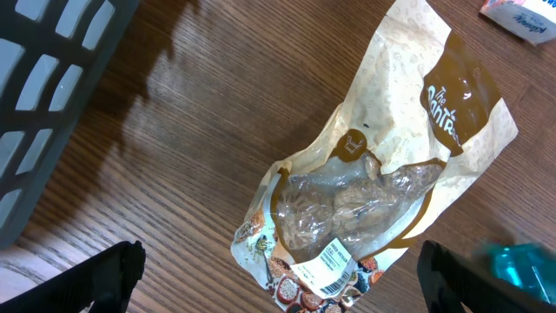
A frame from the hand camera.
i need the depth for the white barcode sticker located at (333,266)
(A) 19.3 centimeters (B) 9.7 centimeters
(A) 19.3 centimeters
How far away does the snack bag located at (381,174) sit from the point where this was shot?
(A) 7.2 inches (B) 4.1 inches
(A) 7.2 inches
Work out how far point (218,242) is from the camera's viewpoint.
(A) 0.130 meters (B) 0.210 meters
(B) 0.210 meters
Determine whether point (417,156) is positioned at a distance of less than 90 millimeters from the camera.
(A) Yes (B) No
(B) No
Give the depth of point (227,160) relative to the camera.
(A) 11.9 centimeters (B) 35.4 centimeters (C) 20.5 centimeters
(C) 20.5 centimeters
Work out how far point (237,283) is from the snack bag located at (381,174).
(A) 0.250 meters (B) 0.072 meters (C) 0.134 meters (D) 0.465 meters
(C) 0.134 meters
